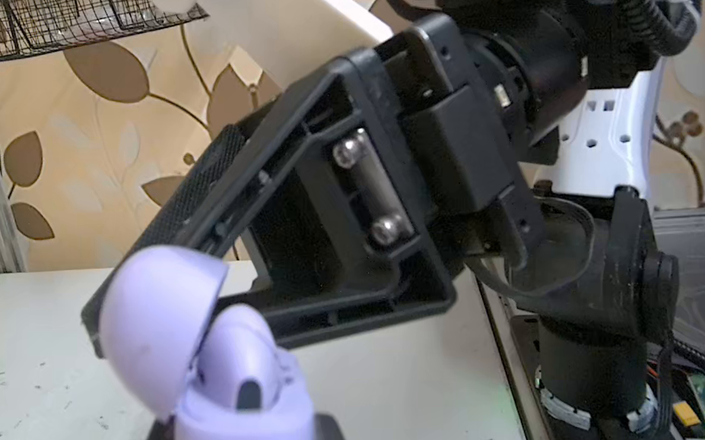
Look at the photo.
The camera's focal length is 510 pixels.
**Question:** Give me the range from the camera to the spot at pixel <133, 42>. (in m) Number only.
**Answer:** 0.651

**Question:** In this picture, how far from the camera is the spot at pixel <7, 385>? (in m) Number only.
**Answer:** 0.486

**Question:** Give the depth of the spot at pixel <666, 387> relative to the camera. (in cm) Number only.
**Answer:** 41.4

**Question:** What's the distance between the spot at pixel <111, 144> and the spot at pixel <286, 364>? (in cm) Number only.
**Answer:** 73.4

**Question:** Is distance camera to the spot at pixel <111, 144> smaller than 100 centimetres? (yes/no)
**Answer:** yes

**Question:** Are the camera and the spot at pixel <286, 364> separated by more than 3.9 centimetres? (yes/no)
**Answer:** yes

